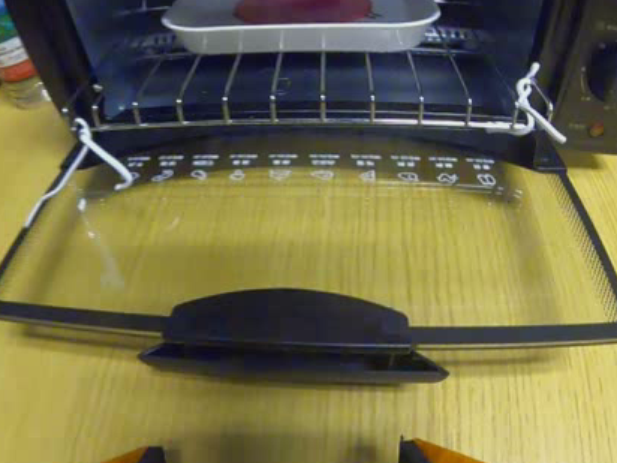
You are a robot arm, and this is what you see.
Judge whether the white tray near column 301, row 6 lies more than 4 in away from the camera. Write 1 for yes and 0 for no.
1
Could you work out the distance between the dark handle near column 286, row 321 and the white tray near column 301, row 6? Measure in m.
Approx. 0.194 m
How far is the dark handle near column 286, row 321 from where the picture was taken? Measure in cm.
Approx. 17.4 cm
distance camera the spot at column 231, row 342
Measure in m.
Approx. 0.173 m
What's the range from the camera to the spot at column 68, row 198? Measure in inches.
Approx. 10.8 in
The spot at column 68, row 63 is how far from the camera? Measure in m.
Approx. 0.230 m
